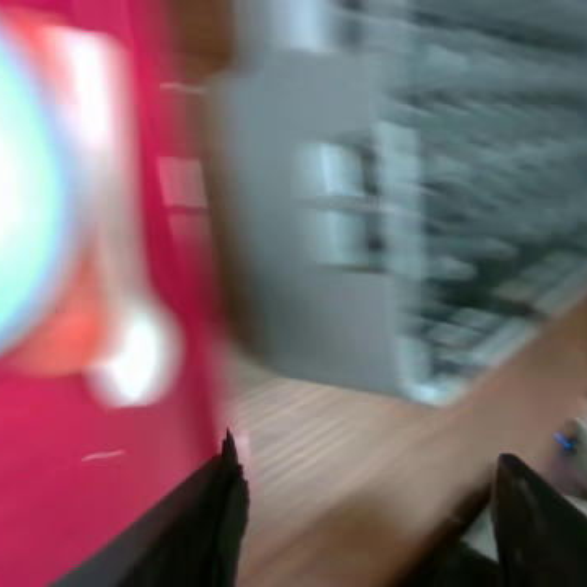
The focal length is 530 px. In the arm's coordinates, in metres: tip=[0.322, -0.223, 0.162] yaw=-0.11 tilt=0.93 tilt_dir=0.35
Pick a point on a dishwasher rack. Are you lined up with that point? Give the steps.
Dishwasher rack: pixel (442, 124)
Going straight down, the gripper lands at: (53, 361)
Gap right in the picture ≈ 0.279 m
Gap up in the picture ≈ 0.133 m
Picture right, in the arm's axes = (cos(yaw), sin(yaw)) = (cos(-0.11), sin(-0.11)) = (0.994, -0.110)
Picture up, in the arm's axes = (-sin(yaw), cos(yaw)) = (0.110, 0.994)
Move = gap right × picture right + gap up × picture up = 0.279 × (0.994, -0.110) + 0.133 × (0.110, 0.994) = (0.292, 0.102) m
Goal = tip + move = (0.322, -0.223) + (0.292, 0.102) = (0.614, -0.121) m
Distance to move = √(0.292² + 0.102²) = 0.309 m
Lined up (within 0.02 m)? 0.309 ≥ 0.02, so no
